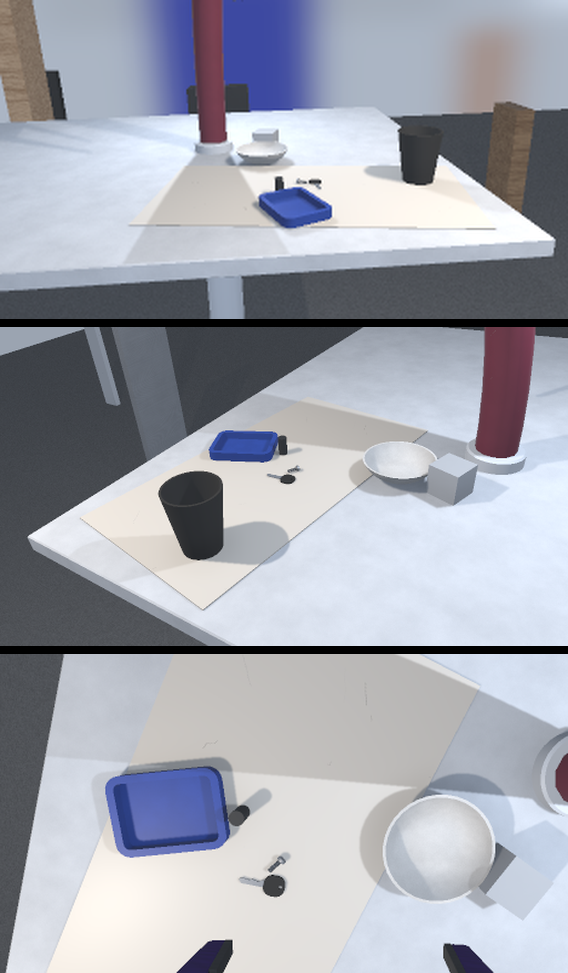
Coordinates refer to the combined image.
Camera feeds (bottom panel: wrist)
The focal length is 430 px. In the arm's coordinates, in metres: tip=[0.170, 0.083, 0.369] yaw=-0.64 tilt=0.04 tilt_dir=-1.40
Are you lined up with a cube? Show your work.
Cube: pixel (513, 884)
Going straight down, the gripper lands at: (332, 785)
Error right in the picture ≈ 0.178 m
Error up in the picture ≈ -0.088 m
Picture right, in the arm's axes = (cos(yaw), sin(yaw)) = (cos(-0.64), sin(-0.64)) = (0.802, -0.597)
Picture up, in the arm's axes = (-sin(yaw), cos(yaw)) = (0.597, 0.802)
Move = error right × picture right + error up × picture up = 0.178 × (0.802, -0.597) + (-0.088) × (0.597, 0.802) = (0.090, -0.177) m
Target = tip + move = (0.170, 0.083) + (0.090, -0.177) = (0.260, -0.094) m
Length of the move = √(0.090² + (-0.177)²) = 0.199 m
Lined up (within 0.02 m)? 0.199 ≥ 0.02, so no
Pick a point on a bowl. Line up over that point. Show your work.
Bowl: pixel (439, 850)
Going straight down, the gripper lands at: (332, 785)
Error right in the picture ≈ 0.114 m
Error up in the picture ≈ -0.067 m
Picture right, in the arm's axes = (cos(yaw), sin(yaw)) = (cos(-0.64), sin(-0.64)) = (0.802, -0.597)
Picture up, in the arm's axes = (-sin(yaw), cos(yaw)) = (0.597, 0.802)
Move = error right × picture right + error up × picture up = 0.114 × (0.802, -0.597) + (-0.067) × (0.597, 0.802) = (0.051, -0.122) m
Target = tip + move = (0.170, 0.083) + (0.051, -0.122) = (0.221, -0.039) m
Length of the move = √(0.051² + (-0.122)²) = 0.132 m
Lined up before moving (within 0.02 m)? 0.132 ≥ 0.02, so no
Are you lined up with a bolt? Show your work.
Bolt: pixel (276, 864)
Going straight down, the gripper lands at: (332, 785)
Error right in the picture ≈ -0.058 m
Error up in the picture ≈ -0.083 m
Picture right, in the arm's axes = (cos(yaw), sin(yaw)) = (cos(-0.64), sin(-0.64)) = (0.802, -0.597)
Picture up, in the arm's axes = (-sin(yaw), cos(yaw)) = (0.597, 0.802)
Move = error right × picture right + error up × picture up = -0.058 × (0.802, -0.597) + (-0.083) × (0.597, 0.802) = (-0.096, -0.032) m
Target = tip + move = (0.170, 0.083) + (-0.096, -0.032) = (0.074, 0.051) m
Length of the move = √((-0.096)² + (-0.032)²) = 0.101 m
Lined up (within 0.02 m)? 0.101 ≥ 0.02, so no
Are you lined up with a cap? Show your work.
Cap: pixel (239, 815)
Going straight down, the gripper lands at: (332, 785)
Error right in the picture ≈ -0.090 m
Error up in the picture ≈ -0.026 m
Picture right, in the arm's axes = (cos(yaw), sin(yaw)) = (cos(-0.64), sin(-0.64)) = (0.802, -0.597)
Picture up, in the arm's axes = (-sin(yaw), cos(yaw)) = (0.597, 0.802)
Move = error right × picture right + error up × picture up = -0.090 × (0.802, -0.597) + (-0.026) × (0.597, 0.802) = (-0.088, 0.033) m
Target = tip + move = (0.170, 0.083) + (-0.088, 0.033) = (0.082, 0.116) m
Length of the move = √((-0.088)² + 0.033²) = 0.094 m
Lined up (within 0.02 m)? 0.094 ≥ 0.02, so no
